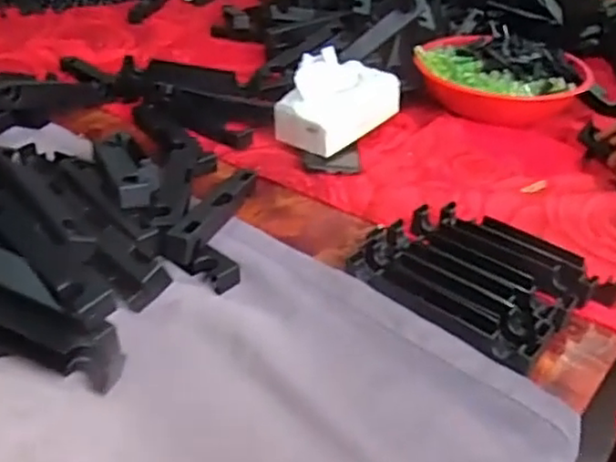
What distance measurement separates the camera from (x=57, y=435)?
51.2cm

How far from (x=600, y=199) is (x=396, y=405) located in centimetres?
43.3

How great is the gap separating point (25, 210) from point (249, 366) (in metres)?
0.259

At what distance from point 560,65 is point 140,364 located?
2.467ft

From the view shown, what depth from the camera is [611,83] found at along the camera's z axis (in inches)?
46.33

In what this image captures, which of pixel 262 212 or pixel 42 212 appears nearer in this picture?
pixel 42 212

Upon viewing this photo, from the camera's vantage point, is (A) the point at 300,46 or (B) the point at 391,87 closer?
(B) the point at 391,87

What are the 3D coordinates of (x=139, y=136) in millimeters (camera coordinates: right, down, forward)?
(-243, -137, 948)

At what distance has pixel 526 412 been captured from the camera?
1.727ft

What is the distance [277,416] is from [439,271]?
225mm

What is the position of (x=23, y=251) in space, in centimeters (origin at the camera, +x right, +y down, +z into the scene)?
(-25.2, 1.8, 57.9)

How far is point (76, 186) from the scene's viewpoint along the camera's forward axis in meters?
0.713

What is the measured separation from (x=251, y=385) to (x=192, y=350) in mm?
67

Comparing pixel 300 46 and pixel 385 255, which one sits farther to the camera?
pixel 300 46

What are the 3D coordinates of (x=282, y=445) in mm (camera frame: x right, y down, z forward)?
(-19, 163, 498)

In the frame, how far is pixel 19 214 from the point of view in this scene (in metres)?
0.607

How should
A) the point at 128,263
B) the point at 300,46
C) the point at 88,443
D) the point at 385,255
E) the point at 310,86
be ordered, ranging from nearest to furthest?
the point at 88,443, the point at 128,263, the point at 385,255, the point at 310,86, the point at 300,46

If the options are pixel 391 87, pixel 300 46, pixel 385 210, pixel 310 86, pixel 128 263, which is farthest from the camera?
pixel 300 46

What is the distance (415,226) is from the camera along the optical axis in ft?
2.378

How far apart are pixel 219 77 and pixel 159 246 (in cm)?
40.7

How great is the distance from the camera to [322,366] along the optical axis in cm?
55.6

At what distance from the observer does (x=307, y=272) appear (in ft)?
2.184

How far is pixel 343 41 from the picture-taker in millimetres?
1143
